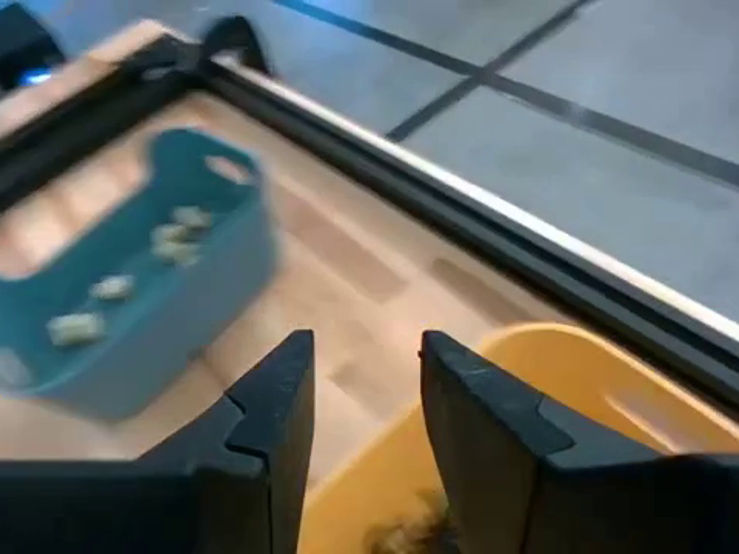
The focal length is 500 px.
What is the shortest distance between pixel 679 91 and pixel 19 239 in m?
1.75

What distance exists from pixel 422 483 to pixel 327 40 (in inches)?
86.57

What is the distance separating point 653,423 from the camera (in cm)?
16.7

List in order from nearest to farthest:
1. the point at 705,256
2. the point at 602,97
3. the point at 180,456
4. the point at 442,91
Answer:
the point at 180,456 < the point at 705,256 < the point at 602,97 < the point at 442,91

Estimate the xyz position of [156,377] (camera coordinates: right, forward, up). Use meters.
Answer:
(-0.104, 0.237, -0.049)

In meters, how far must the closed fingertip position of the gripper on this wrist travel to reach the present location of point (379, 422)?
0.12

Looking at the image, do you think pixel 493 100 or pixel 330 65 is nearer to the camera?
pixel 493 100

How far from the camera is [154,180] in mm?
295

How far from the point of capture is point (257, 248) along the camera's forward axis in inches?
10.11

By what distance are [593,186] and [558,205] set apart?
0.12 metres

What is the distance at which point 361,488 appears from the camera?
0.17m

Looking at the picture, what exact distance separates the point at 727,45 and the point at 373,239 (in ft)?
6.17

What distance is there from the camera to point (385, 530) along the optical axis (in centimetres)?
18.9

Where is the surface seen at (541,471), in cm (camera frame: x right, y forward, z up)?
(2.1, 6.2, -2.4)

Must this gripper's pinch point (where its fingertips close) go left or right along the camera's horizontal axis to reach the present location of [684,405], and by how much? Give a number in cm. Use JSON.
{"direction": "right", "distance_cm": 9.0}

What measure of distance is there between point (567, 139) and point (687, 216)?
39.5 centimetres

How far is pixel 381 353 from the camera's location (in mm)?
243

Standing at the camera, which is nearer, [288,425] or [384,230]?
[288,425]

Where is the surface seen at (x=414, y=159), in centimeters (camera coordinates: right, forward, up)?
(2.7, 30.7, 7.1)

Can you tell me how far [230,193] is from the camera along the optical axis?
294mm

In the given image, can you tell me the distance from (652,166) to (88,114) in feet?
4.58

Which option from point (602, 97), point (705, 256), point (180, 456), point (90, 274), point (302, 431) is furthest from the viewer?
point (602, 97)

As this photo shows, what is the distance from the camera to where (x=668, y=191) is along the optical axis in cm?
132.4

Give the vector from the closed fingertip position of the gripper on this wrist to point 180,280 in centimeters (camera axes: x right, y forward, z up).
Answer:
(-8.7, 10.9, 1.7)

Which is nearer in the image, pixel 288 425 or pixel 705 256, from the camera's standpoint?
pixel 288 425

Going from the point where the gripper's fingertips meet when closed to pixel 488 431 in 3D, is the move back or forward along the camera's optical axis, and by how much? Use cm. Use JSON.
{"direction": "back", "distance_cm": 3.5}

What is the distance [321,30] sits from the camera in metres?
2.17
